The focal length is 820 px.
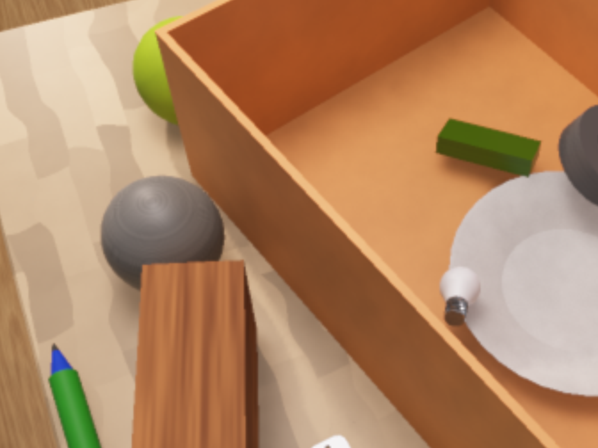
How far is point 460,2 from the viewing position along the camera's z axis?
580 mm

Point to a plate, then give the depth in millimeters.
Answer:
[581, 287], 470 millimeters

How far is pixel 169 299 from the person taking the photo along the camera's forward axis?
397 millimetres

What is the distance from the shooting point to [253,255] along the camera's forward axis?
19.64 inches

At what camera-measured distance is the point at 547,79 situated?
567mm

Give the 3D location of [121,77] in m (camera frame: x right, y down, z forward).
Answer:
(-0.118, -0.098, 0.582)

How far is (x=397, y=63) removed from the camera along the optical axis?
0.579 meters

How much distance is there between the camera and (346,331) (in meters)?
0.439

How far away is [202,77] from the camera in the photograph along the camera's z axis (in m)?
0.416

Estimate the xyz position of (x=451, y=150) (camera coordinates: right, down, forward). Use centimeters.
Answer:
(9.5, -4.6, 51.0)

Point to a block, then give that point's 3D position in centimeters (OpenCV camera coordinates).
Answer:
(488, 146), at (11.6, -4.8, 49.9)

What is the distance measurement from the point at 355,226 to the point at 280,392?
115 millimetres

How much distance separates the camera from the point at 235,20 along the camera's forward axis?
1.502ft
